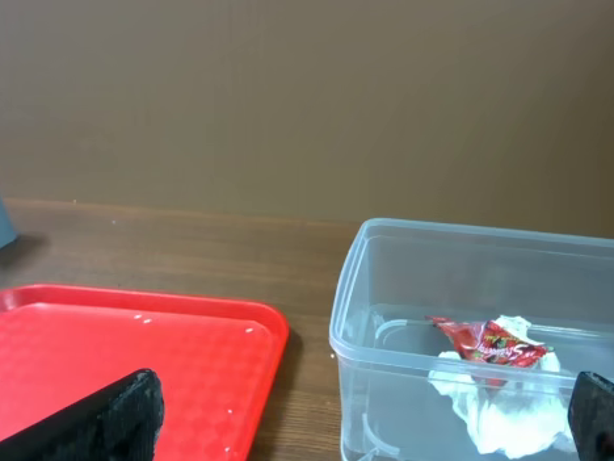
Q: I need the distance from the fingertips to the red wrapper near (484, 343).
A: ~26.4 centimeters
